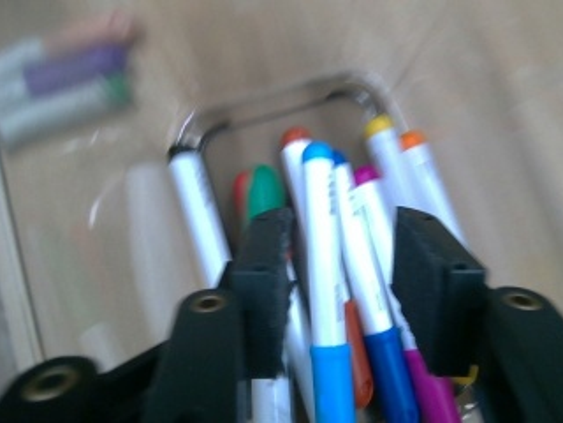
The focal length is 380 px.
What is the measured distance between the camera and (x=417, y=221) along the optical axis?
0.090 metres

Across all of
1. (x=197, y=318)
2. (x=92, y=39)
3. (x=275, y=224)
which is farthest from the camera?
(x=92, y=39)

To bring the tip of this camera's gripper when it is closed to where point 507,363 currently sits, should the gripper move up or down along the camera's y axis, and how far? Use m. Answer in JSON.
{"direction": "down", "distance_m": 0.017}

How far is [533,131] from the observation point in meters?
0.214

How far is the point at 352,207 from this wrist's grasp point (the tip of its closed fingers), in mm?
75

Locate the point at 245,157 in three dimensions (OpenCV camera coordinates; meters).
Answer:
(-0.019, -0.029, 0.207)

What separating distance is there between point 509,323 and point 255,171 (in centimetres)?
14.4

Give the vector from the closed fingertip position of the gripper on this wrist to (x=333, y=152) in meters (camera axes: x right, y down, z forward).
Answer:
(0.010, -0.037, 0.082)

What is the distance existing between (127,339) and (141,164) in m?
0.087

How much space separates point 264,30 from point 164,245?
0.438 feet

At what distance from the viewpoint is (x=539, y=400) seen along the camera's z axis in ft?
0.154

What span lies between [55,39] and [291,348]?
192 mm

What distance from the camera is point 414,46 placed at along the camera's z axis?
0.730 ft

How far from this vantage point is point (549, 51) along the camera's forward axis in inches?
8.84

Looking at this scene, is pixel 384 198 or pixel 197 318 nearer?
pixel 197 318

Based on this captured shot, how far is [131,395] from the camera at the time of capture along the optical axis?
64mm

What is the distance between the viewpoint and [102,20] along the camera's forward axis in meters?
0.204

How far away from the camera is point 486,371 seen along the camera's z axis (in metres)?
0.065

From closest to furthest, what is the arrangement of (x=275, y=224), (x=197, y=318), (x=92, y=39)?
(x=197, y=318) < (x=275, y=224) < (x=92, y=39)

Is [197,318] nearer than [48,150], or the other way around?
[197,318]

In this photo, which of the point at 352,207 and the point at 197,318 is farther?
the point at 352,207

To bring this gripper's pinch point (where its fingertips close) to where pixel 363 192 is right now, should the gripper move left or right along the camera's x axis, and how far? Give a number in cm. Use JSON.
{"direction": "right", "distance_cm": 2.3}

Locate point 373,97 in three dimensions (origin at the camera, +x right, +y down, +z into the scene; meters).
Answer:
(0.053, -0.065, 0.215)

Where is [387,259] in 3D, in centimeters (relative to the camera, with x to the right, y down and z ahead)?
(5.1, 2.3, 18.0)

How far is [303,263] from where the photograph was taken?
0.579 feet

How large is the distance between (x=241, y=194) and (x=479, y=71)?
0.160 meters

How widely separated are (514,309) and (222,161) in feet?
0.545
